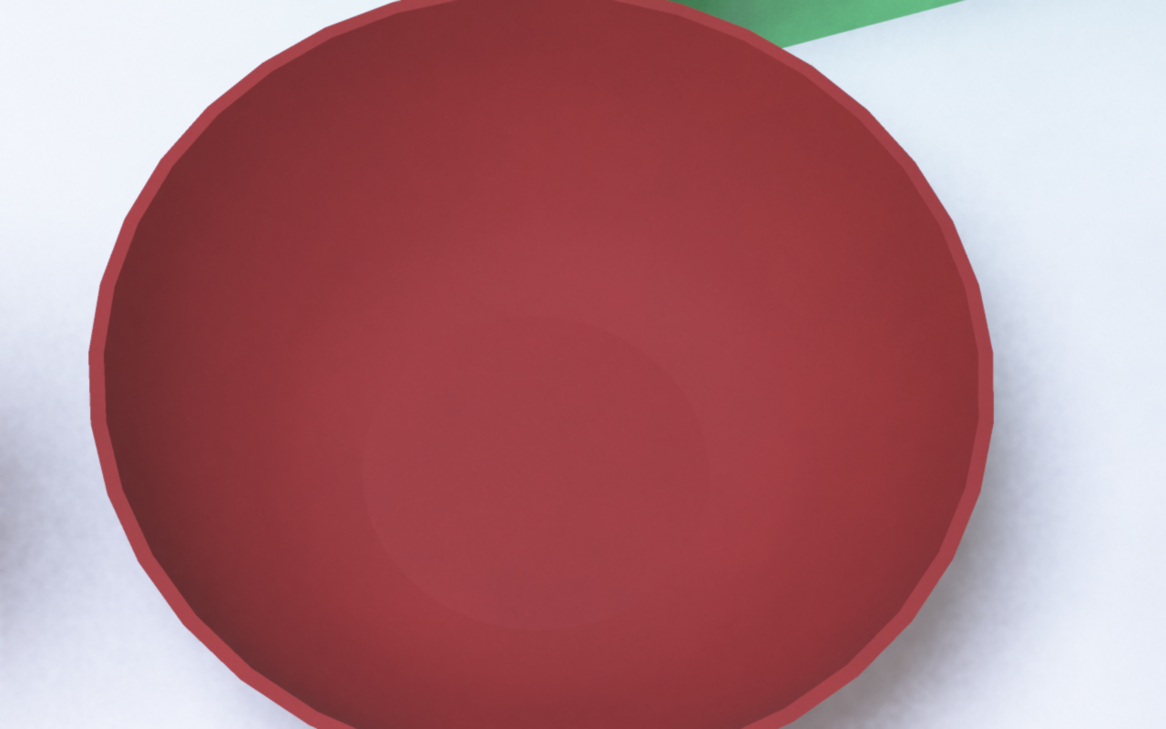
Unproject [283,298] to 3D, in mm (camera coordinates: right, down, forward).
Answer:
(-64, -14, 589)

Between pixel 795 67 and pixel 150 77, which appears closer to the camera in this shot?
pixel 795 67

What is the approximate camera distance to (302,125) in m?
0.583

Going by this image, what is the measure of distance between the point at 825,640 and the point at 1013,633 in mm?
58

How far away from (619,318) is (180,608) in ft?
0.445

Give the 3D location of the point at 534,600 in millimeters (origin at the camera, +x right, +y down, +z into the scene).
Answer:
(-10, 49, 575)

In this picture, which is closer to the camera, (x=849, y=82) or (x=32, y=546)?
(x=32, y=546)

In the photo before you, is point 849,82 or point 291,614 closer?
point 291,614

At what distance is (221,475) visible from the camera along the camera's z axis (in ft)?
1.858

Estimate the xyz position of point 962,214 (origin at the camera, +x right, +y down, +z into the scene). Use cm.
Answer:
(8.6, -3.4, 62.9)

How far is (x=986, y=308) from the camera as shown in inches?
24.31

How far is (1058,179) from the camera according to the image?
634mm

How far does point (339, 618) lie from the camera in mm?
563

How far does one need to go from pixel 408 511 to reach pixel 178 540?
0.199 ft

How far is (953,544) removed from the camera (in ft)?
1.732

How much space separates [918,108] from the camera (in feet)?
2.105

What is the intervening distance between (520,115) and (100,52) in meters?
0.107

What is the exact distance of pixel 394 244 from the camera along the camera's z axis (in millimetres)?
602

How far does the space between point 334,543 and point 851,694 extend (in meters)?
0.112

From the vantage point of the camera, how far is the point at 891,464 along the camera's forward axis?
1.855 feet

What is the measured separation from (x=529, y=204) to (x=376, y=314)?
42 millimetres
